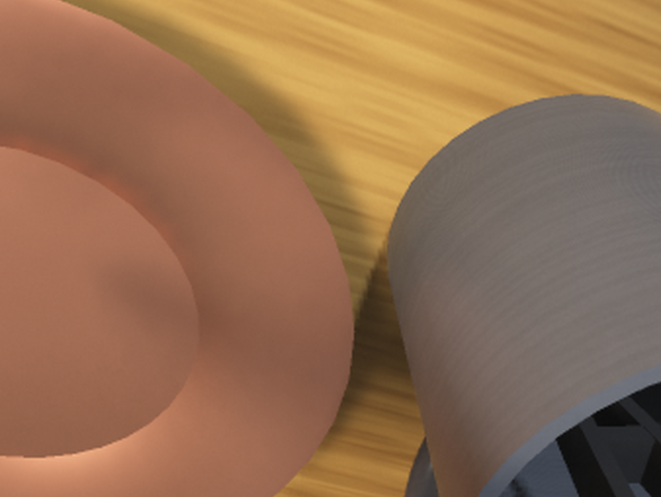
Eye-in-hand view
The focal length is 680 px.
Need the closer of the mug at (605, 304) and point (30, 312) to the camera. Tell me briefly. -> Going with the mug at (605, 304).
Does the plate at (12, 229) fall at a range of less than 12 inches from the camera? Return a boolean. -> true
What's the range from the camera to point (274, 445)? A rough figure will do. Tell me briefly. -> Maybe 8 inches.
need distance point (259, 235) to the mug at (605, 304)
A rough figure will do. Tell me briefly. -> About 3 inches apart.
